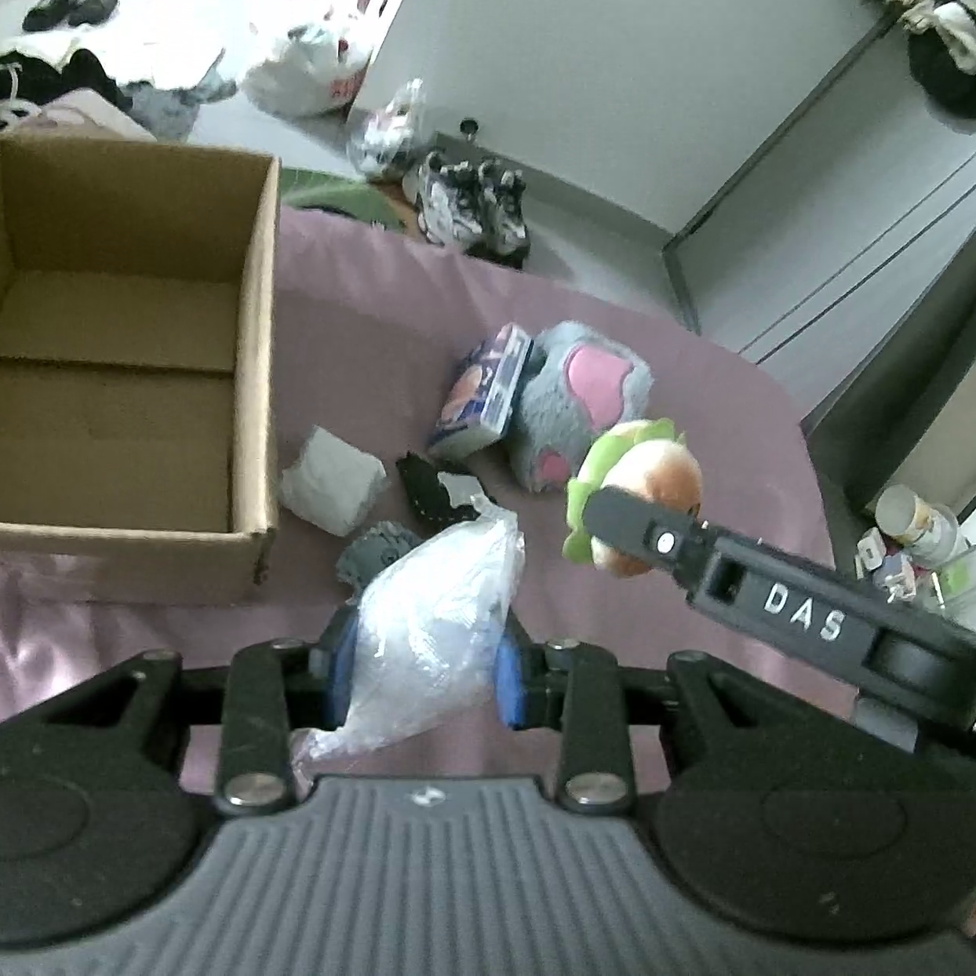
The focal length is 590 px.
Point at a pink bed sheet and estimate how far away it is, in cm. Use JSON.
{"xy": [41, 647], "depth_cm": 19.7}
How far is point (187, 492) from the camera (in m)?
0.251
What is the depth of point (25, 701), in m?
0.186
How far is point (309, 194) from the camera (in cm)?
99.4
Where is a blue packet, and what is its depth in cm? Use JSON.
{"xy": [484, 396], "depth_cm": 28.9}
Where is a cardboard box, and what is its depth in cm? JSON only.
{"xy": [64, 553], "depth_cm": 15.0}
